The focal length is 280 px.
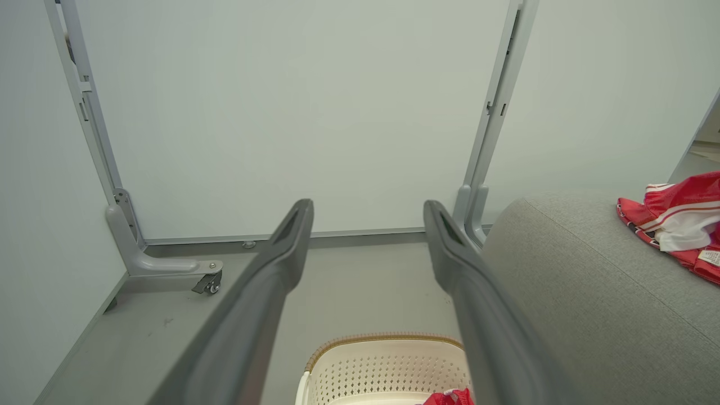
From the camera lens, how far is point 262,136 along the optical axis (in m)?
0.688

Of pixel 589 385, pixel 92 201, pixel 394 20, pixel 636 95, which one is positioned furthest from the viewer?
pixel 636 95

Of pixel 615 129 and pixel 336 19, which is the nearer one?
pixel 336 19

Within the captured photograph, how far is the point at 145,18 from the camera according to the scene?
52.8 centimetres

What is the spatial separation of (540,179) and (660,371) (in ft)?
2.324

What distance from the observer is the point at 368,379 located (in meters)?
0.502

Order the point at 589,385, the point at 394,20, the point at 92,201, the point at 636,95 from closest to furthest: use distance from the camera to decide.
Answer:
1. the point at 589,385
2. the point at 92,201
3. the point at 394,20
4. the point at 636,95

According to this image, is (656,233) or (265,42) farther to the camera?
(265,42)

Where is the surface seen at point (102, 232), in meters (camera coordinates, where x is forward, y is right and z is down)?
(0.550, -0.533, 0.078)

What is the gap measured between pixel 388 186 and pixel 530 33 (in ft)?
1.811

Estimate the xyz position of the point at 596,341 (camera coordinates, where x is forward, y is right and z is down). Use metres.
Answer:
(0.411, 0.366, 0.228)

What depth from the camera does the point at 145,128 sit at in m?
0.622

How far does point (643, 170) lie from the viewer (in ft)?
3.361

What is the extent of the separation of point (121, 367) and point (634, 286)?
3.014ft

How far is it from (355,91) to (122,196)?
63.8 cm

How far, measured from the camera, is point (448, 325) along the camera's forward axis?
678mm

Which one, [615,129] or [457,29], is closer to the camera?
[457,29]

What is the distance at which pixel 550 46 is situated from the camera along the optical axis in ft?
2.401

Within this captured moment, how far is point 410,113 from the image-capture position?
29.17 inches

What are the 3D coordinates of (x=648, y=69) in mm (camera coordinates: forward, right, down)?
(823, 914, -398)

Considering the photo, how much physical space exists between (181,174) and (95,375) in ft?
1.476

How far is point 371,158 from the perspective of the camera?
77.7 centimetres

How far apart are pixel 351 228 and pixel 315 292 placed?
0.734 feet
